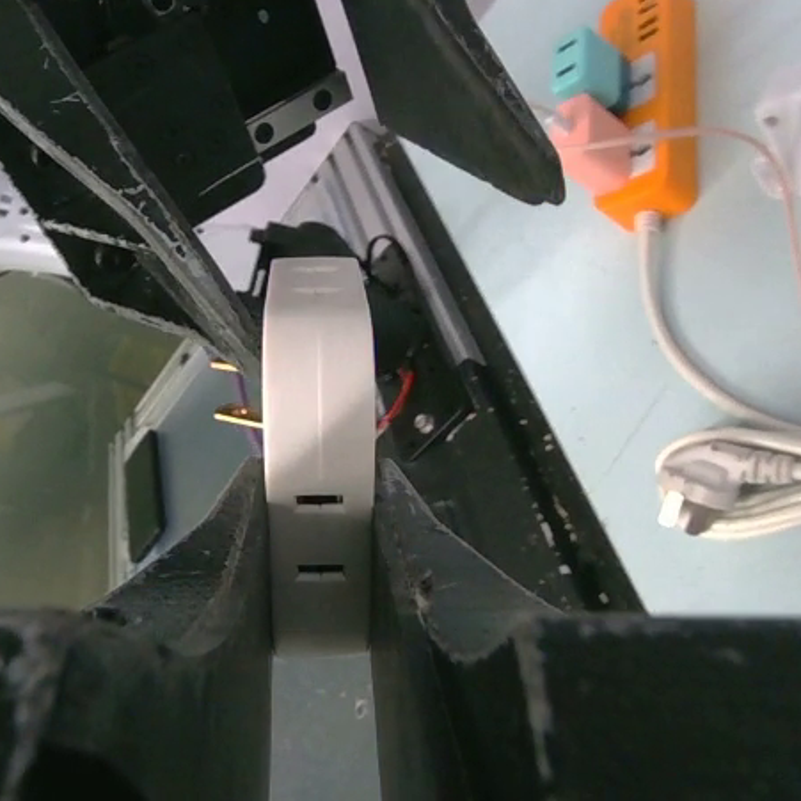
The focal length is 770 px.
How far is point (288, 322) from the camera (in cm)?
11.2
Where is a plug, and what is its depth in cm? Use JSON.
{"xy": [590, 71], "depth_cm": 43.7}
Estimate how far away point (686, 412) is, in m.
0.399
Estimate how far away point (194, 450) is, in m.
0.880
